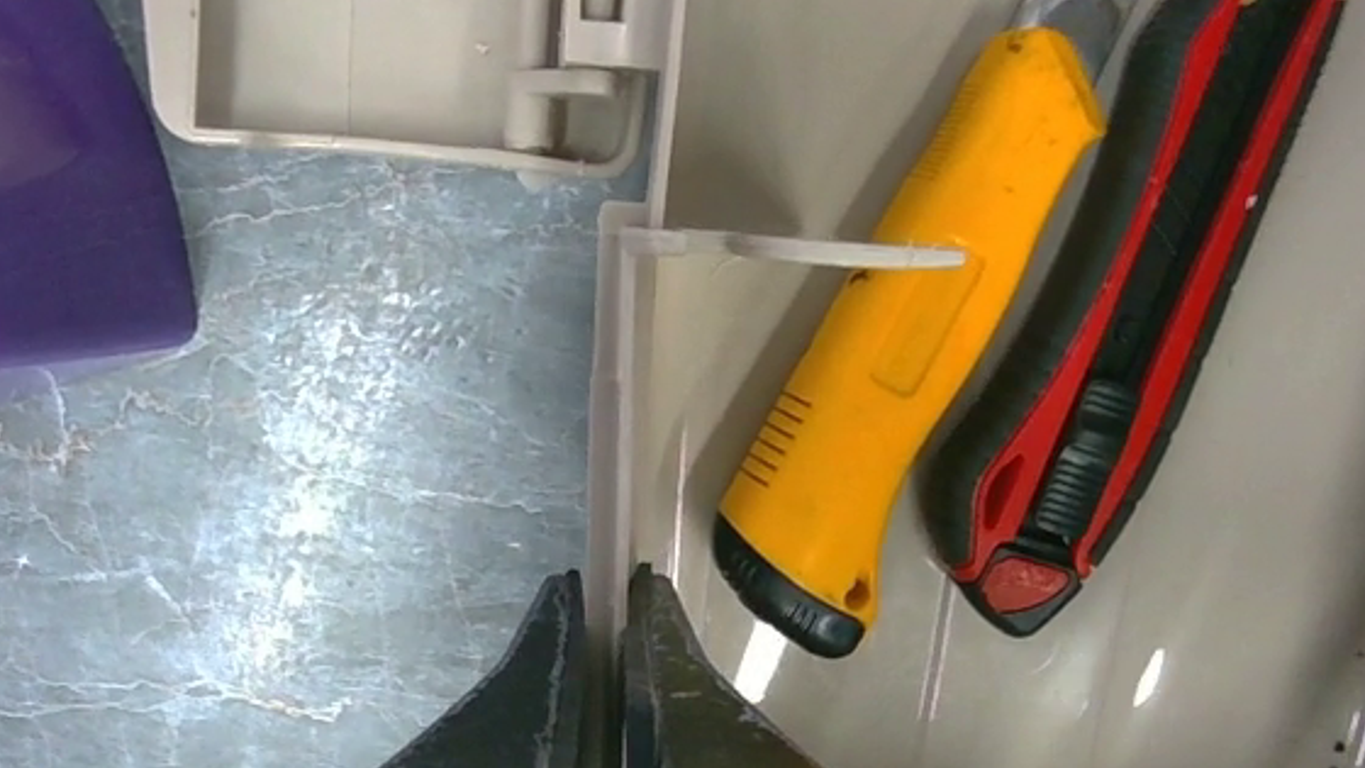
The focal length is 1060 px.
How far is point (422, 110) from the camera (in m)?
0.184
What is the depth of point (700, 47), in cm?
20.4
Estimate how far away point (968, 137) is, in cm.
19.5
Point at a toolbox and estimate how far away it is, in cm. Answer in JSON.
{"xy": [1332, 659], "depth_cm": 24.5}
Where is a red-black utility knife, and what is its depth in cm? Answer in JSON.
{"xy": [1039, 471], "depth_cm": 20.9}
